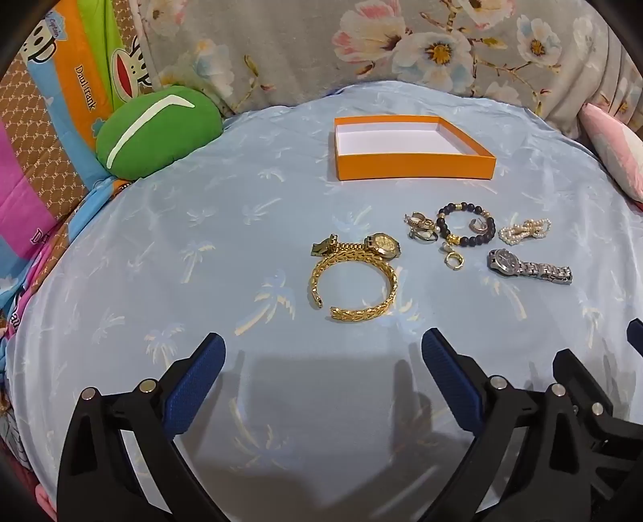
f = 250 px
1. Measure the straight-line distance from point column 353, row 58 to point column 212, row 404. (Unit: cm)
68.6 cm
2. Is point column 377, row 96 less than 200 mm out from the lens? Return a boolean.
False
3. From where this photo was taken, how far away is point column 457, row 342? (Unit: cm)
12.6 cm
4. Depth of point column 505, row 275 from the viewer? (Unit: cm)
15.3 cm
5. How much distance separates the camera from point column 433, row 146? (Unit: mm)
337 mm
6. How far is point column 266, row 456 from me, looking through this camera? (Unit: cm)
9.5 cm
